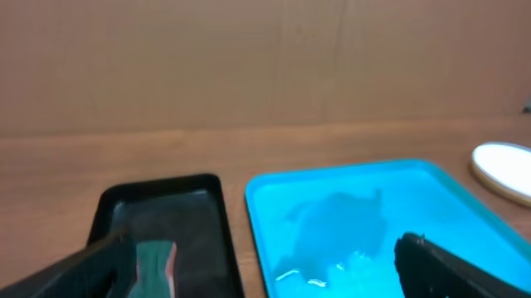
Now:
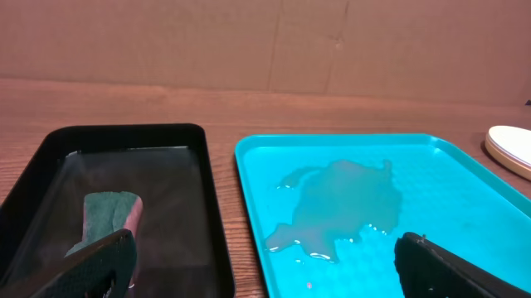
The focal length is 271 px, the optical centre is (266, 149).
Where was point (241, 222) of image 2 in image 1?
[252, 256]
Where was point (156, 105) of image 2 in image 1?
[177, 150]
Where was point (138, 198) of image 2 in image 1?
[173, 244]
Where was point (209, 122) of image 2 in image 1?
[222, 162]
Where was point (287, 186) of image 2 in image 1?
[289, 220]
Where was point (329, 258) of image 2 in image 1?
[324, 283]
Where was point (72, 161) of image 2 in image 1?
[119, 210]
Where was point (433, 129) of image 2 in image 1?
[424, 150]
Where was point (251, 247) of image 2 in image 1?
[261, 279]
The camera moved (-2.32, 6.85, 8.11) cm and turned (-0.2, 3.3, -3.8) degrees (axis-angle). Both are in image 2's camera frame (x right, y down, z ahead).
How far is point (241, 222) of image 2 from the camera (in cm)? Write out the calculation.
Same point in image 1: (252, 256)
Lens distortion: small
With the camera's turn undone = (252, 256) rotated by (0.2, -3.3, 3.8) degrees = (229, 254)
Shift in y = 254 - 222 = 32 px
Pixels from centre = 254 - 149 = 105 px
Depth = (focal length * move down - pixels from centre * move ahead) / shift = (271 * 6.85 - 105 * 8.11) / 32 = (1856.35 - 851.55) / 32 = 1004.8 / 32 = 31.4 cm
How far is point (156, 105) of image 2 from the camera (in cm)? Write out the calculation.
Same point in image 1: (177, 150)
Lens distortion: small
With the camera's turn undone = (177, 150) rotated by (0.2, -3.3, 3.8) degrees = (160, 143)
Shift in y = 143 - 105 = 38 px
Pixels from centre = 143 - 149 = -6 px
Depth = (focal length * move down - pixels from centre * move ahead) / shift = (271 * 6.85 - (-6) * 8.11) / 38 = (1856.35 - (-48.66)) / 38 = 1905.01 / 38 = 50.1 cm
